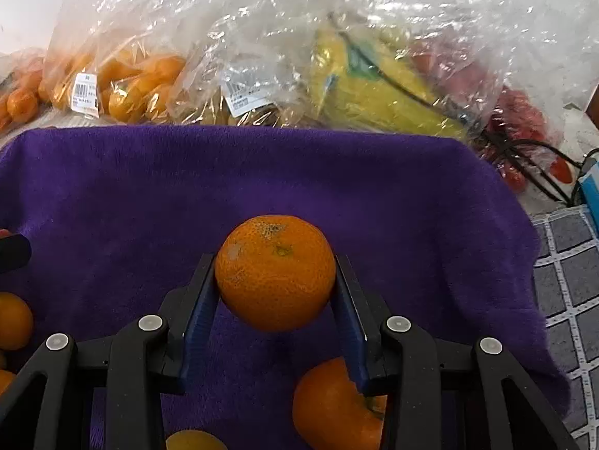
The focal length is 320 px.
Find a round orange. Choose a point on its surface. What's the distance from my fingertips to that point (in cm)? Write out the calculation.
Where the fingertips would meet: at (277, 270), depth: about 12.9 cm
Round orange: at (275, 263), depth: about 9.5 cm
Forward = object depth - fingertip depth = 9.5 - 12.9 = -3.4 cm
Right of the fingertips: about -0.1 cm
Down from the fingertips: about -1.2 cm
Straight-line distance = sqrt(forward^2 + right^2 + down^2) = sqrt((-3.4)^2 + (-0.1)^2 + (-1.2)^2) = 3.6 cm
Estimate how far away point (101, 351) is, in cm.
6.6
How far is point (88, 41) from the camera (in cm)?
23.8
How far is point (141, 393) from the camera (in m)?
0.051
